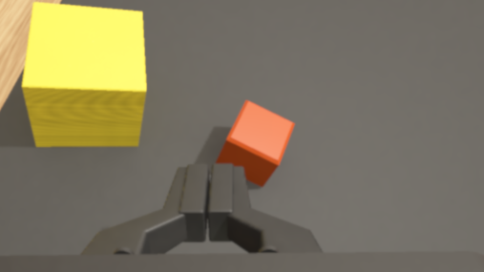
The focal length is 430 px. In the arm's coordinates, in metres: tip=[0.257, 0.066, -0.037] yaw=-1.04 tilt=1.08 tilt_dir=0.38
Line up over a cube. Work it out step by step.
Cube: pixel (256, 142)
Going straight down, the gripper lands at: (187, 227)
Gap right in the picture ≈ 0.027 m
Gap up in the picture ≈ 0.034 m
Picture right, in the arm's axes = (cos(yaw), sin(yaw)) = (cos(-1.04), sin(-1.04)) = (0.506, -0.862)
Picture up, in the arm's axes = (-sin(yaw), cos(yaw)) = (0.862, 0.506)
Move = gap right × picture right + gap up × picture up = 0.027 × (0.506, -0.862) + 0.034 × (0.862, 0.506) = (0.043, -0.006) m
New position = tip + move = (0.257, 0.066) + (0.043, -0.006) = (0.300, 0.060) m
Length of the move = √(0.043² + (-0.006)²) = 0.043 m
Lined up before the move (within 0.02 m)? 0.043 ≥ 0.02, so no
